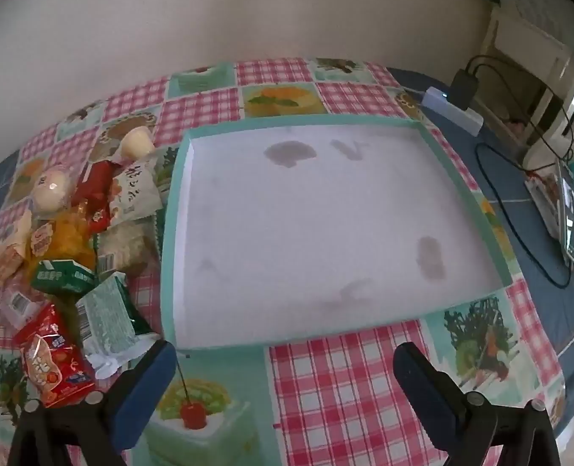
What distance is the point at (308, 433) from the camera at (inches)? 5.2 in.
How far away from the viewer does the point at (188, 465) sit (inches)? 4.5 in.
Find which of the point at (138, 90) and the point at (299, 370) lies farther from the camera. The point at (138, 90).
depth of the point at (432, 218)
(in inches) 9.4 in.
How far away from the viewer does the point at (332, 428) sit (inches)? 5.3 in.
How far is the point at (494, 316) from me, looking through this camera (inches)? 7.2 in.
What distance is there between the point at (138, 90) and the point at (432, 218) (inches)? 19.5 in.
